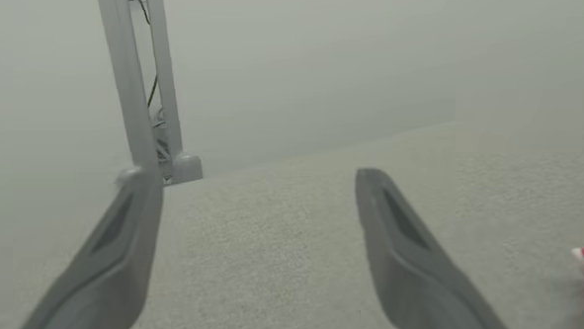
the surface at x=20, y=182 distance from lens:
597 mm
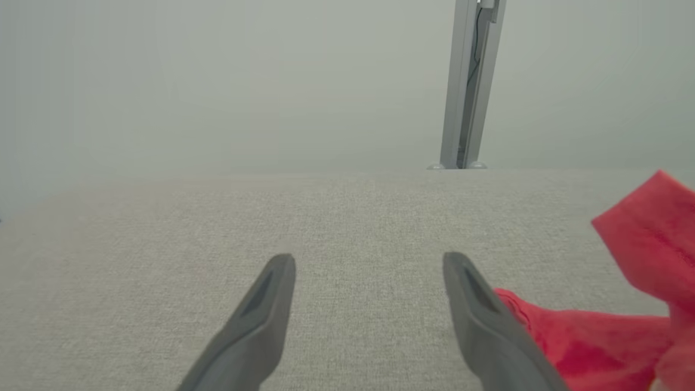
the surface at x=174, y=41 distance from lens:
633 mm
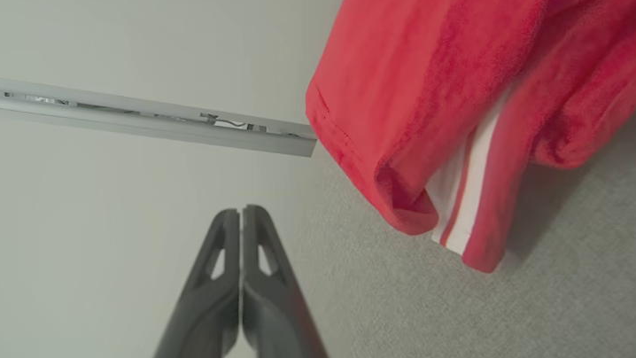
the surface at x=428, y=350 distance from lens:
260 mm
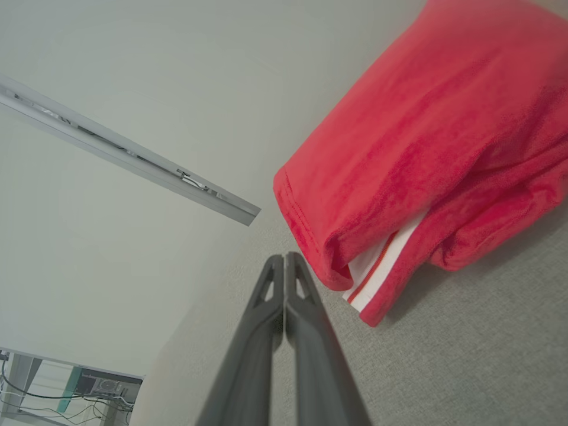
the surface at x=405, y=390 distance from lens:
176 mm
